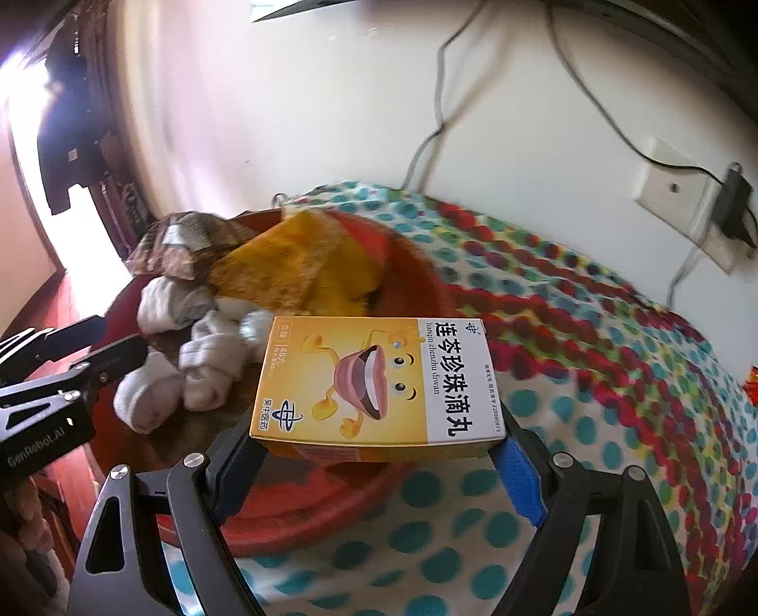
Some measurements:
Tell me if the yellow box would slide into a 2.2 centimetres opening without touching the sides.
No.
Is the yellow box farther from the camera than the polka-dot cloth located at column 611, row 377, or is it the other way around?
The polka-dot cloth.
